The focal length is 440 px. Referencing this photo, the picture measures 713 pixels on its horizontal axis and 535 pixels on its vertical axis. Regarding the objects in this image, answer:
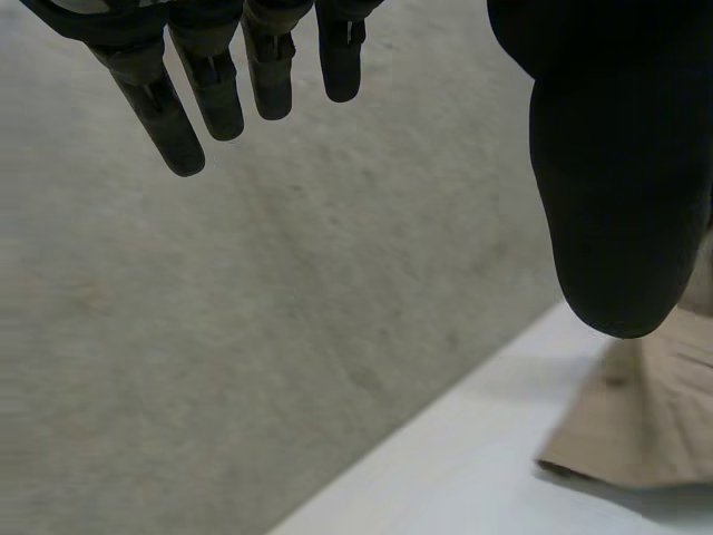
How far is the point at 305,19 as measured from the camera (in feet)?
2.425

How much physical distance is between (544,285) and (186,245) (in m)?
0.684

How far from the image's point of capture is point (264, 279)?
0.657 metres

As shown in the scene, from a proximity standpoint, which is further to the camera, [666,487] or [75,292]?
[75,292]

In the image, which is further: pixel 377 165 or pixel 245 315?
pixel 377 165

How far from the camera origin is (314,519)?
590 millimetres

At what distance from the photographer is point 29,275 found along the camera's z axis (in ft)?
1.760

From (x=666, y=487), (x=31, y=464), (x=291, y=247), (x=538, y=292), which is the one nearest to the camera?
(x=666, y=487)

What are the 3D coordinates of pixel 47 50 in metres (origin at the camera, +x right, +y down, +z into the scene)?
(-0.409, -0.291, 0.572)

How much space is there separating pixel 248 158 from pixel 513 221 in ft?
1.722

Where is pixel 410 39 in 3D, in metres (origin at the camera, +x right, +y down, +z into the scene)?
(0.100, -0.439, 0.823)

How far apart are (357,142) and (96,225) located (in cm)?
41.9

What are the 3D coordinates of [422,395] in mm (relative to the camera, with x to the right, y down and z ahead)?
(111, 211, 746)

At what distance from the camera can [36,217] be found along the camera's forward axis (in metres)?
0.546

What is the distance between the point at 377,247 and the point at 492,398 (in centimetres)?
30.1

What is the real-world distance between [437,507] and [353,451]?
0.702 feet

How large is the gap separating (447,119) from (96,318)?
677mm

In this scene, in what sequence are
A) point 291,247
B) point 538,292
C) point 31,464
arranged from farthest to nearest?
1. point 538,292
2. point 291,247
3. point 31,464

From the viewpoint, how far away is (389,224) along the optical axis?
75.7cm

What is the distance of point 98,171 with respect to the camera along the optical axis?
1.908 ft

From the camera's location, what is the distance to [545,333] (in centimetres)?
79.5

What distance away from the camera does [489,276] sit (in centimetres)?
83.5
